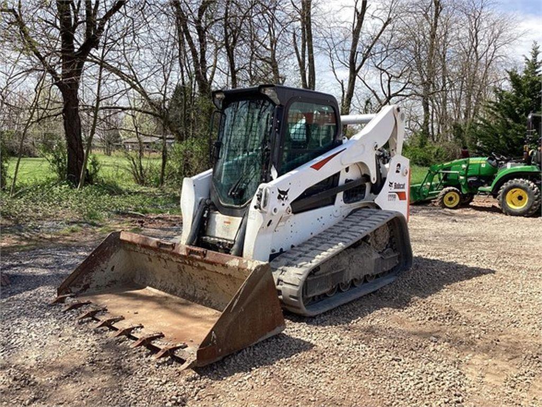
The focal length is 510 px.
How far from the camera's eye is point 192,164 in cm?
1322

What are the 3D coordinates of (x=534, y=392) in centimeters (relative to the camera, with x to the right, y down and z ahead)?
(164, 118, 317)

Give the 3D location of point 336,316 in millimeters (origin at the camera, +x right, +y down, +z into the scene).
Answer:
(581, 991, 4480)

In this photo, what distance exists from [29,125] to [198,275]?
8.69 m

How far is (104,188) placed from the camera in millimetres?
12672

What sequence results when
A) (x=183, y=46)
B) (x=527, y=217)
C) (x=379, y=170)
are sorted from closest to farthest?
(x=379, y=170) < (x=527, y=217) < (x=183, y=46)

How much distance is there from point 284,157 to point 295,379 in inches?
87.7

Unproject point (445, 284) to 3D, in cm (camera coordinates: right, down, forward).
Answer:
(191, 88, 556)

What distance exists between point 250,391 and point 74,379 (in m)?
1.13

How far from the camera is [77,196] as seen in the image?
11242 mm

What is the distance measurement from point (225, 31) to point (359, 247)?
901cm

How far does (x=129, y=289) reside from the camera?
4.91 m

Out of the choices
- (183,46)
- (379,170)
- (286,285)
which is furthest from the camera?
(183,46)

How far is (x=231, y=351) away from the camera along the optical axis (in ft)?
11.5

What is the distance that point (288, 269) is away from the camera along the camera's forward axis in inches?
170

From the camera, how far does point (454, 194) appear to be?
1196 cm

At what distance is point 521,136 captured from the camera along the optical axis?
20906 millimetres

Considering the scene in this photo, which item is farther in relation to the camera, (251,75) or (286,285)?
(251,75)

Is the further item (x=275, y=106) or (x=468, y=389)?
(x=275, y=106)

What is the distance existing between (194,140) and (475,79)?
21001 mm

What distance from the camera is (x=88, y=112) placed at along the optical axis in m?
13.1

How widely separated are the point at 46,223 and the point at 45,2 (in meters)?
4.11
